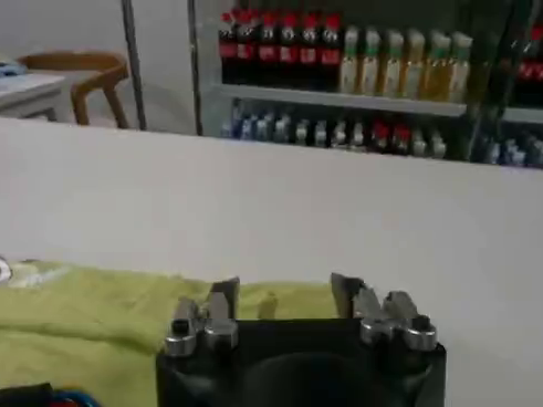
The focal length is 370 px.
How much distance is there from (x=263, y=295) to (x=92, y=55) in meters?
1.866

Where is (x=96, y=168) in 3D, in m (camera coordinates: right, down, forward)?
(-0.258, -0.051, 0.546)

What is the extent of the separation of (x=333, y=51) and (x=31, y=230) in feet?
3.633

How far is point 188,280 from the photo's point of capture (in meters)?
0.339

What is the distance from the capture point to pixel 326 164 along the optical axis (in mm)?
578

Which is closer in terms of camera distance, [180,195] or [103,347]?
[103,347]

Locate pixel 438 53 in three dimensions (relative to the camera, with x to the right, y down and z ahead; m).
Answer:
(0.544, -0.487, 1.180)

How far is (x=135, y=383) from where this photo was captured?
243 mm

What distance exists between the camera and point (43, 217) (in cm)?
42.7

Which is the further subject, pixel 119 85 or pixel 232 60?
pixel 119 85

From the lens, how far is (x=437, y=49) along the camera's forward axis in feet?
3.858

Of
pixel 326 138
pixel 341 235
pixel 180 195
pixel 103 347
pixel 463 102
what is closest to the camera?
pixel 103 347

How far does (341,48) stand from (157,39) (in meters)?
1.118

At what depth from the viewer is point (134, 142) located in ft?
2.116

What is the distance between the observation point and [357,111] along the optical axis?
1518mm

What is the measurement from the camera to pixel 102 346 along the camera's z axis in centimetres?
27.0

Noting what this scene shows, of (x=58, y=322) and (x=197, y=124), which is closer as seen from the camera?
(x=58, y=322)

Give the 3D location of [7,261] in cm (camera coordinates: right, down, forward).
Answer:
(-25.1, 5.5, 35.0)

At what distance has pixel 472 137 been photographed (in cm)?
117.4

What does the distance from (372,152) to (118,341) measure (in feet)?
4.022

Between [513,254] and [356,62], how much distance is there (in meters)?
1.011

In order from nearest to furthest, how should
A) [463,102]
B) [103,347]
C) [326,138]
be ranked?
[103,347]
[463,102]
[326,138]

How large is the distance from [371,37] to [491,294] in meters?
1.099
